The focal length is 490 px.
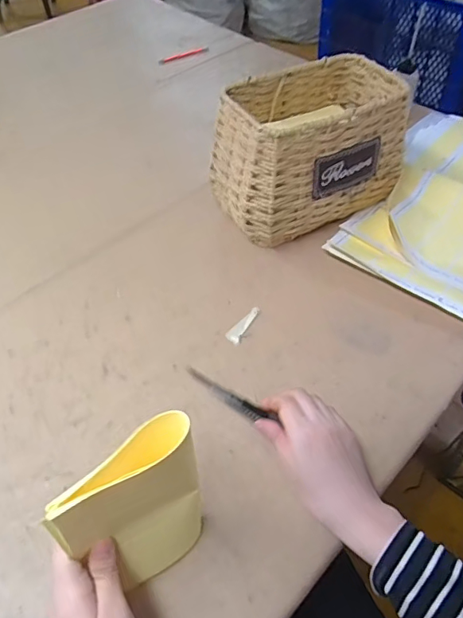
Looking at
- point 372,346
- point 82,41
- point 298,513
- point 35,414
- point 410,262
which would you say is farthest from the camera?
point 82,41

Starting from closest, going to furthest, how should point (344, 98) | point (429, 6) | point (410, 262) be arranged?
point (410, 262), point (344, 98), point (429, 6)

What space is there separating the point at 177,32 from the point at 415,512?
4.286 ft

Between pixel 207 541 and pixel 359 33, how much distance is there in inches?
88.58

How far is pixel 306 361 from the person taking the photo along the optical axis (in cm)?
55.8

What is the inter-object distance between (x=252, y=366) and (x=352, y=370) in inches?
4.46

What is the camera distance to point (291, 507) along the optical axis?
1.451 ft

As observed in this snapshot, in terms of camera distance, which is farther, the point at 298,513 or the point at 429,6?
the point at 429,6

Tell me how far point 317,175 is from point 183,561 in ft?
1.479

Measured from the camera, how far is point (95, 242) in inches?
26.06

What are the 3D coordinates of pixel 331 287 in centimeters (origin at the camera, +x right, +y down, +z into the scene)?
(12.6, -2.7, 61.1)

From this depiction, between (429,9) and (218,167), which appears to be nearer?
(218,167)

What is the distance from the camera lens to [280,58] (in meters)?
1.010

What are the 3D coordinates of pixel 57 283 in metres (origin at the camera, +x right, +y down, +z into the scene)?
(-0.224, -0.032, 0.625)

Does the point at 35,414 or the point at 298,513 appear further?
the point at 35,414

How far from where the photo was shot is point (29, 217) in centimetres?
70.4

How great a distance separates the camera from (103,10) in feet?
3.847

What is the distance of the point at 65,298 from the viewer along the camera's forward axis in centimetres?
61.3

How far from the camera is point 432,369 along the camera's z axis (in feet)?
1.790

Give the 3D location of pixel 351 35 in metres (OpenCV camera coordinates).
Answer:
(0.527, -1.203, 2.137)

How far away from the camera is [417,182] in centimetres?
73.2

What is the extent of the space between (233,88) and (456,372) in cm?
43.9

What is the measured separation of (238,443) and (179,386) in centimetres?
9.2
